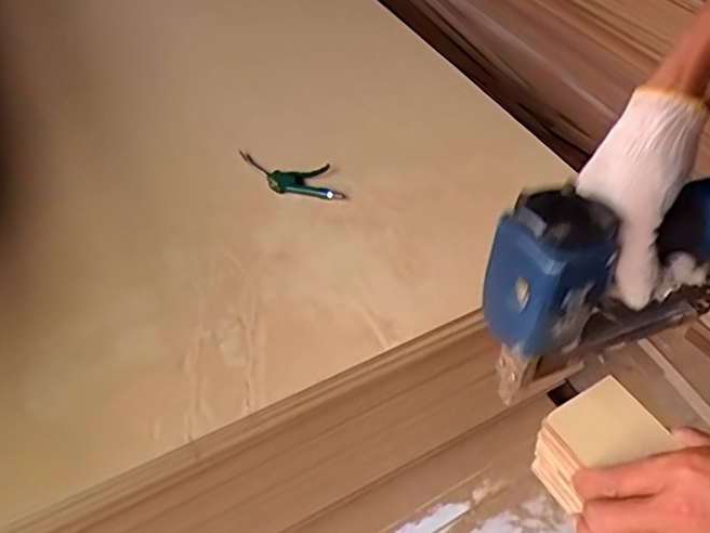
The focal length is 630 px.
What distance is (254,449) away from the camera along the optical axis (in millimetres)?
965

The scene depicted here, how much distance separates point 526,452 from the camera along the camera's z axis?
1303 millimetres

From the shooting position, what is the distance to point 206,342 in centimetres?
99.0

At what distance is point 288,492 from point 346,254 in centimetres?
41.4

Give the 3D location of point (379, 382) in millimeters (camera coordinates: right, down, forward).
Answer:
(40, 191, 1029)

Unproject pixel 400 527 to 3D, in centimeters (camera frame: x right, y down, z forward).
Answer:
(9.0, 50.6, 121.8)

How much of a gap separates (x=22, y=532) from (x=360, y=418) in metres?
0.502

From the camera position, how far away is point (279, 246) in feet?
3.800

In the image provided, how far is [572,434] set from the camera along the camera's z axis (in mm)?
403

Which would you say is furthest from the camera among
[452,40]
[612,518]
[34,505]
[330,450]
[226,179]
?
[452,40]

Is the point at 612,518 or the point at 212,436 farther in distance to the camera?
the point at 212,436

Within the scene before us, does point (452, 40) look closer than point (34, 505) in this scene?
No

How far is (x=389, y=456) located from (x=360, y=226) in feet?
1.392

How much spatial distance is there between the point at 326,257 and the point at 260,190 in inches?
19.01

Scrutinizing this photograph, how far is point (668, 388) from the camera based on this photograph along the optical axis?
4.747 feet

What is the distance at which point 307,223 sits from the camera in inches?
46.47

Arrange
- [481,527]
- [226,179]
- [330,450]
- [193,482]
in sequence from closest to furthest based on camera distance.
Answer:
[193,482] → [330,450] → [481,527] → [226,179]

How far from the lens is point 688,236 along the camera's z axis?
16.46 inches

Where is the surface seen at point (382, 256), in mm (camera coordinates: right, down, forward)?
(50, -18, 1120)

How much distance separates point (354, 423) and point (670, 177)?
2.537 feet

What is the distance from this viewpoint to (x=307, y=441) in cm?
101.6

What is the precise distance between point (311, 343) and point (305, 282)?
0.124 m

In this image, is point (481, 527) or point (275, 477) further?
point (481, 527)
